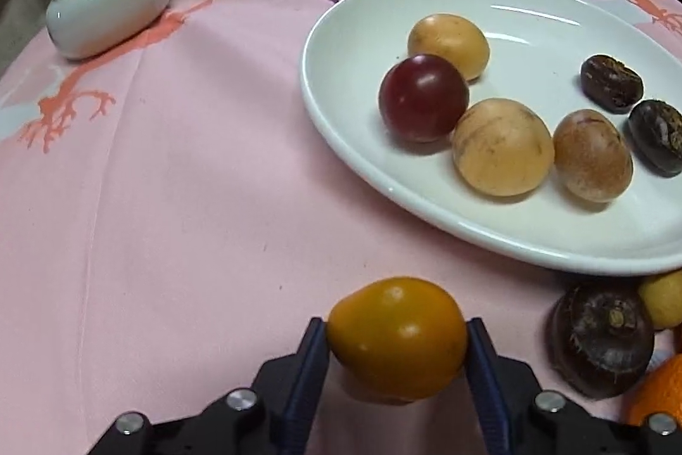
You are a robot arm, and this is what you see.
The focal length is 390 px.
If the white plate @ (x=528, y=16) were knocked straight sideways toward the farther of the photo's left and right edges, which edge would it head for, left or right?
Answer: Left.
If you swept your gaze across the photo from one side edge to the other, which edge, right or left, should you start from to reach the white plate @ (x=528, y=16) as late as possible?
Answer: Left.
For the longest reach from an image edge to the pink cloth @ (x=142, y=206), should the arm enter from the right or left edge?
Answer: Right.
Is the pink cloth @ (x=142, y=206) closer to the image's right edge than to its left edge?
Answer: No.
